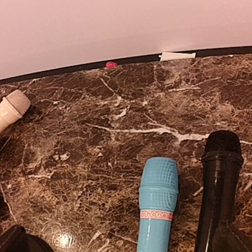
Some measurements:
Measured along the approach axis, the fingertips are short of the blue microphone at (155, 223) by 0.106 meters.
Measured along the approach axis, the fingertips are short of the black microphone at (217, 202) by 0.108 meters.
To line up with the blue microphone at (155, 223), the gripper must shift right.
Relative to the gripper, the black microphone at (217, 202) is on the right.
